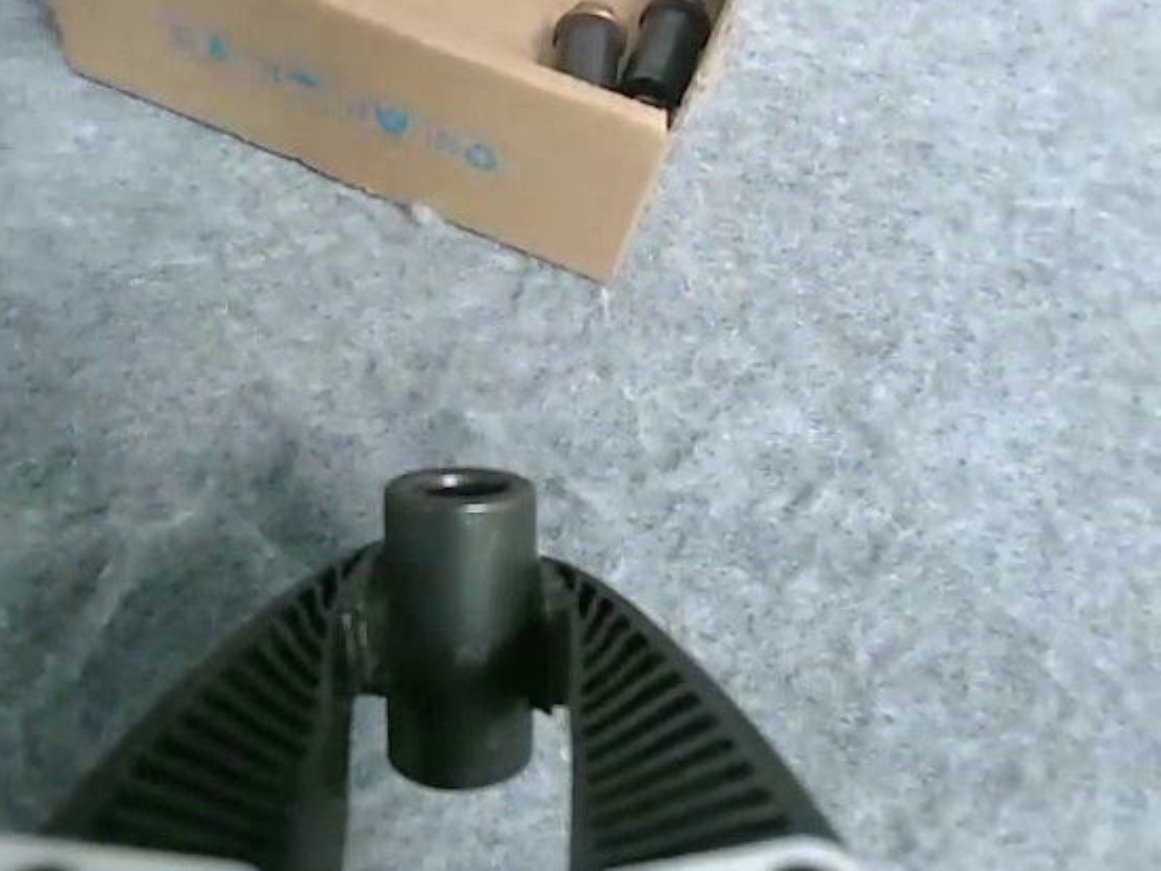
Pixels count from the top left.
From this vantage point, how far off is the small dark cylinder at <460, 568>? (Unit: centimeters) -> About 11.0 cm.
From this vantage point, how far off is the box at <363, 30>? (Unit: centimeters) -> About 19.9 cm.
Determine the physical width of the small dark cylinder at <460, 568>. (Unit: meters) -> roughly 0.017 m
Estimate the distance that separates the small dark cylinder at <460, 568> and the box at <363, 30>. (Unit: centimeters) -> roughly 13.4 cm
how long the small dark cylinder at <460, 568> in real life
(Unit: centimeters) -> Roughly 3.8 cm.
